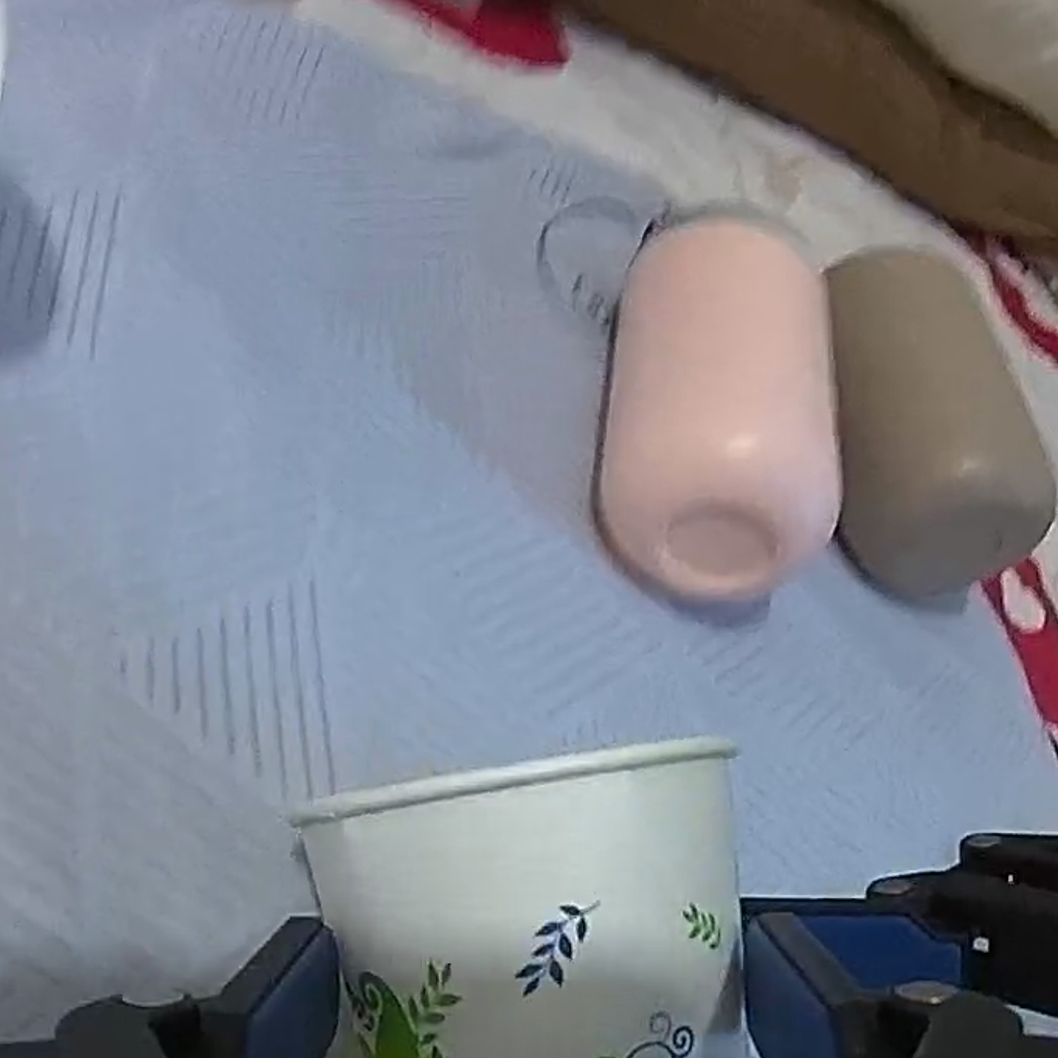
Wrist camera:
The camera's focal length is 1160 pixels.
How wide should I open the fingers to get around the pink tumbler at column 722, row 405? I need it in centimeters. Around 6.0 cm across.
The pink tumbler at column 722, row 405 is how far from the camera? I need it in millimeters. 273 mm or so.
